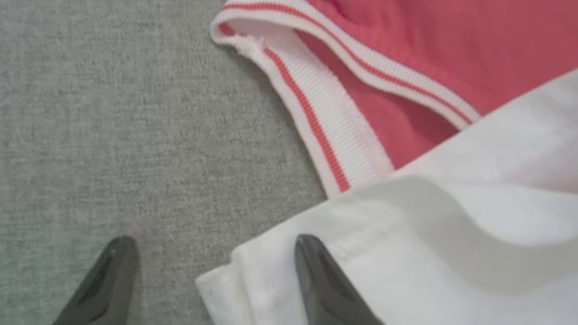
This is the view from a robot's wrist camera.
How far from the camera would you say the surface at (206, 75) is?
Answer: Approximately 119 mm.
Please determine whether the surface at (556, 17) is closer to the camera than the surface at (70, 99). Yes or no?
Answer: No.
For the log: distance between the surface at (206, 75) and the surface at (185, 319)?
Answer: roughly 68 mm
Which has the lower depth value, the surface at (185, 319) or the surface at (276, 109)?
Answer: The surface at (185, 319) is nearer the lens.
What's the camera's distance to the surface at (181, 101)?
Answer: It's 114 mm away.
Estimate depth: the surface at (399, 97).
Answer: The surface at (399, 97) sits about 125 mm away.
